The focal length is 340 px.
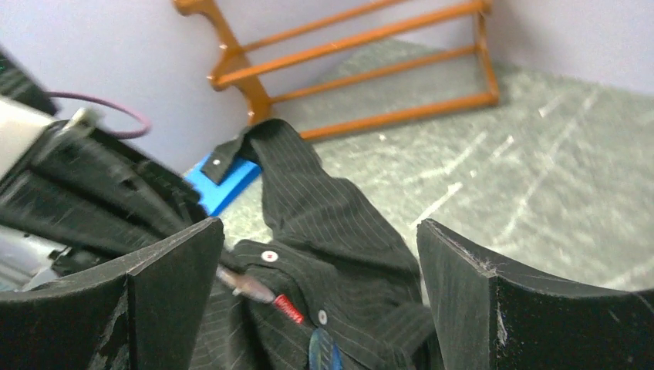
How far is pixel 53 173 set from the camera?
17.1 cm

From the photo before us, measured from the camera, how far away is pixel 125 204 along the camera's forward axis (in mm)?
188

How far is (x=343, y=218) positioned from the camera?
48.7 cm

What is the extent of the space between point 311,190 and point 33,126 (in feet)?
1.241

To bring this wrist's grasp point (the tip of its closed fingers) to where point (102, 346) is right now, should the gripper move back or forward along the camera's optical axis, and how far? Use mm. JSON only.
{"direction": "back", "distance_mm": 77}

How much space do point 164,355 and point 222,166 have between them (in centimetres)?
59.6

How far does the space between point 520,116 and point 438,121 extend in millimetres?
126

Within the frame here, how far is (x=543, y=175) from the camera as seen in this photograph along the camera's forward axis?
434 millimetres

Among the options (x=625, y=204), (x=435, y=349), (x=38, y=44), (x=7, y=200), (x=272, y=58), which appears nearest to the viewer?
(x=7, y=200)

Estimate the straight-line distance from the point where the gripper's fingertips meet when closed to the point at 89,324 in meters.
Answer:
0.093

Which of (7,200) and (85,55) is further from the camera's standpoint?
(85,55)

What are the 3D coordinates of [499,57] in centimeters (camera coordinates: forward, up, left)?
(63.1, 24.0, -31.6)

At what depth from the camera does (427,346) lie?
0.336 meters

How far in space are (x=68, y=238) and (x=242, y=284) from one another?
0.311 feet

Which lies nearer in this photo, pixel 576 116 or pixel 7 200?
pixel 7 200

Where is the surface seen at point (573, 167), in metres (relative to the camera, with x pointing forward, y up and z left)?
(0.426, 0.020, -0.309)

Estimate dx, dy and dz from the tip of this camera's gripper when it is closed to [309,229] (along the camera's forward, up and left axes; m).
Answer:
(0.352, -0.050, 0.029)

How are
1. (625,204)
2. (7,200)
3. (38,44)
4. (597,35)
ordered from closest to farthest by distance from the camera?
(7,200), (625,204), (597,35), (38,44)

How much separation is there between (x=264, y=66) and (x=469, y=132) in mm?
369

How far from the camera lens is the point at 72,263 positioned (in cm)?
18.8

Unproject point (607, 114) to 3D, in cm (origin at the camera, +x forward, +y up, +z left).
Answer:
(46.3, 9.7, -38.4)

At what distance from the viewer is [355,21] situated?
75.1cm

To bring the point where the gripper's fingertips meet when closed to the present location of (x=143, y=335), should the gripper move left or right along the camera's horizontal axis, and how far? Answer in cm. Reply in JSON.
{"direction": "left", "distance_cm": 4.4}

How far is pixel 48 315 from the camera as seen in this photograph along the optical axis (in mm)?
59

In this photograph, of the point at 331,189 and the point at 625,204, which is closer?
the point at 625,204

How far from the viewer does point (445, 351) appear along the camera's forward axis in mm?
114

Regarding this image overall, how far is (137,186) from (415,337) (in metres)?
0.284
